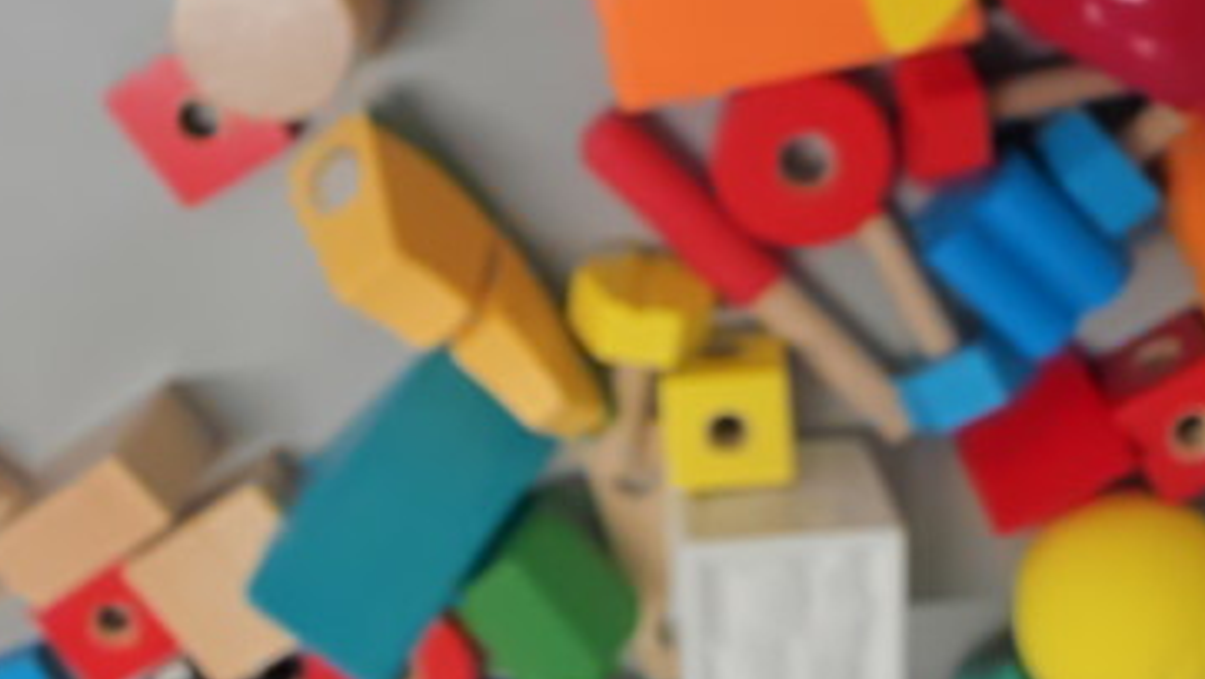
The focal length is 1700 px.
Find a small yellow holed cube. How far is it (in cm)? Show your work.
Position in the image: (730, 424)
Opposite edges: (718, 342), (735, 487)
Span in pixels = sqrt((735 - 718)**2 + (487 - 342)**2) = 146 px
Actual span ~ 3.7 cm
Distance from the camera = focal length * actual span / span in pixels = 1700 * 3.7 / 146 = 43.1 cm
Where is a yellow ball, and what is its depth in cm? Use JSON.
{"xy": [1136, 617], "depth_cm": 42.1}
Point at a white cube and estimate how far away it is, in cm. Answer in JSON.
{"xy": [790, 610], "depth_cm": 42.1}
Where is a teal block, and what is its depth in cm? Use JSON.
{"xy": [397, 507], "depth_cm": 43.4}
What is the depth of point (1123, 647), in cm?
42.2
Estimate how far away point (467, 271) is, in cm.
41.6
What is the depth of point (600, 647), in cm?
44.5
